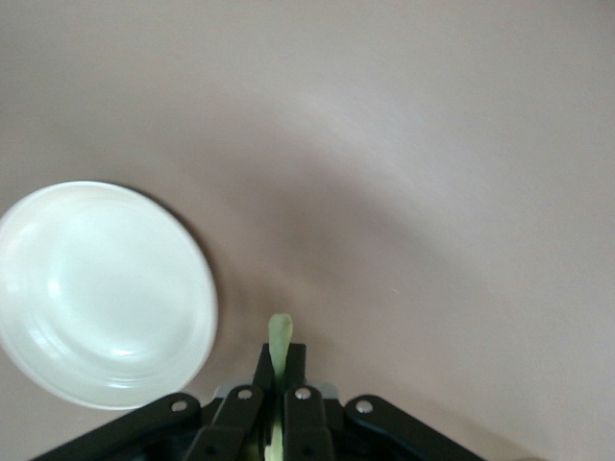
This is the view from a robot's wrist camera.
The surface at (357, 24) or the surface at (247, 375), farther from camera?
the surface at (247, 375)
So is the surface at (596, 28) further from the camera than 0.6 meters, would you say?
nope
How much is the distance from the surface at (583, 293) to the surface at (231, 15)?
0.350 meters
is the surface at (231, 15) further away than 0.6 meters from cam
nope
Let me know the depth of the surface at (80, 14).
0.285 meters
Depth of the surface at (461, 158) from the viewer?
0.283 meters
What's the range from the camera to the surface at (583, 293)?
0.295 meters
